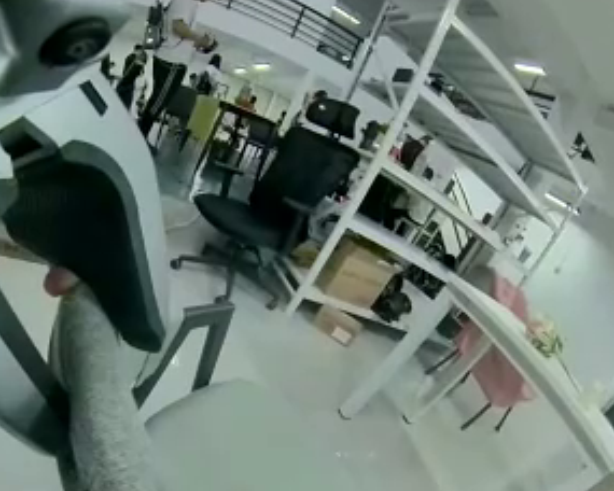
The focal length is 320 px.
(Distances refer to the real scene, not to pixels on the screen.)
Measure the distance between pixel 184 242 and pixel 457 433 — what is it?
7.200 feet

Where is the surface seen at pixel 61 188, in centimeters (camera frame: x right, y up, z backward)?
(-9.9, 3.1, -11.4)

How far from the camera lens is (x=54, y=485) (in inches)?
19.77

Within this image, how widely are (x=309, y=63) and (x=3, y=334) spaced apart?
317.46 inches

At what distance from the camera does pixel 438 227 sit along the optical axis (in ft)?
17.57

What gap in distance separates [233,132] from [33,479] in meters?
4.48

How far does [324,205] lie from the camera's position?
6.719 feet

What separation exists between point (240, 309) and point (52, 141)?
1.78 meters

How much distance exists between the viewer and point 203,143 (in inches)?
128.64

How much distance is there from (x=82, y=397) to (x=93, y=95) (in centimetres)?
12.1

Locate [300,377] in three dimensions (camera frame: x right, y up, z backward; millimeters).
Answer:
(-3, -632, -1547)

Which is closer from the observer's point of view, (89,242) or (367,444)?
(89,242)

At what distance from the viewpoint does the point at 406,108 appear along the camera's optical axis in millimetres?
1783

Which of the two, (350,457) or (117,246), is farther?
(350,457)

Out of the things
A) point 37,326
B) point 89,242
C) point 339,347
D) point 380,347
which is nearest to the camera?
point 89,242

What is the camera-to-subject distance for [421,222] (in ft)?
17.21

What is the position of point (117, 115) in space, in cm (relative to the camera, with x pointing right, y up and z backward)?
(-7.3, 5.9, -12.2)

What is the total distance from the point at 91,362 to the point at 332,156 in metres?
1.96

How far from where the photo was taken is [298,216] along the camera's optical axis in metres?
1.74

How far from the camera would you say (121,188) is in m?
0.12

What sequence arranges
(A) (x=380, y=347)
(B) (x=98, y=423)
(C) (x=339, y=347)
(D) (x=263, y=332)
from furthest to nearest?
(A) (x=380, y=347) → (C) (x=339, y=347) → (D) (x=263, y=332) → (B) (x=98, y=423)

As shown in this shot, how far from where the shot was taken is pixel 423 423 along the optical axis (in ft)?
6.03

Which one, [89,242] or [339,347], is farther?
[339,347]
